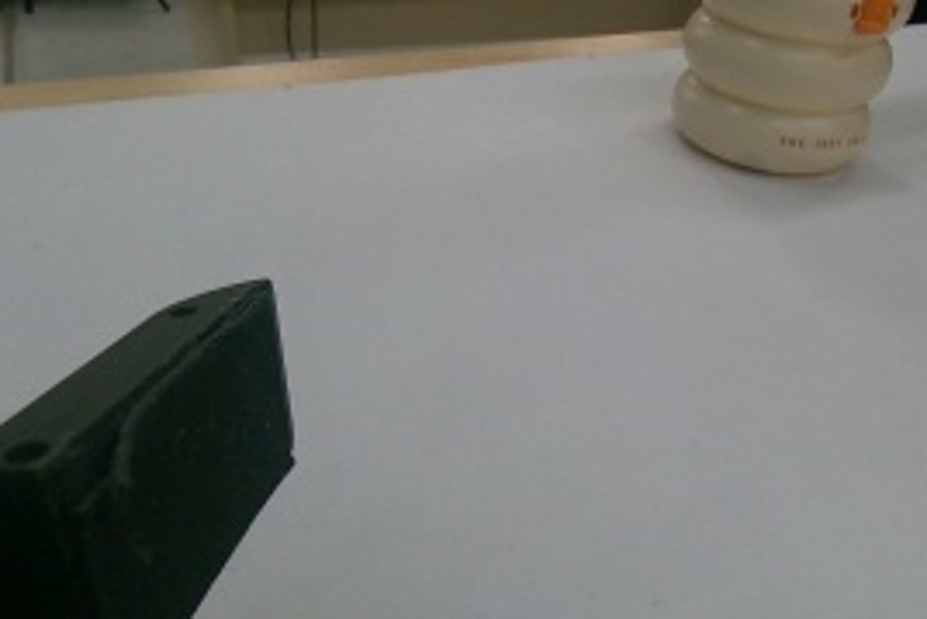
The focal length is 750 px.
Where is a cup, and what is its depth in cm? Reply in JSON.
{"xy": [793, 46], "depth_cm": 33.7}
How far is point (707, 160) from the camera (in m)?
0.379
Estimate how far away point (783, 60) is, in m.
0.339
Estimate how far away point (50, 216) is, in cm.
27.3
